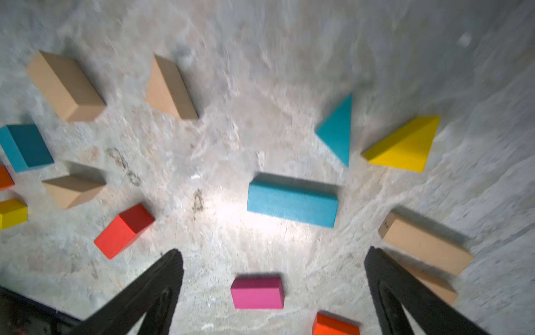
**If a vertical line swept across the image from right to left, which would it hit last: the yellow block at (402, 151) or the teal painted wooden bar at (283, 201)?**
The teal painted wooden bar.

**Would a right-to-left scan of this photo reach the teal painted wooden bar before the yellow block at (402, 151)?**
No.

